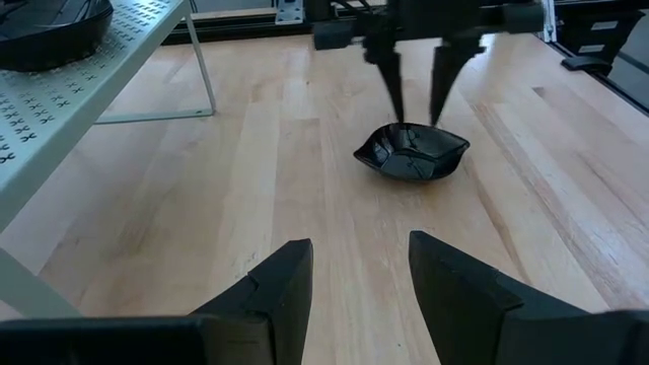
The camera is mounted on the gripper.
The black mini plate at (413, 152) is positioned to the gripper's right.
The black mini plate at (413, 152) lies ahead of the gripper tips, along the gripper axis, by 19.3 cm.
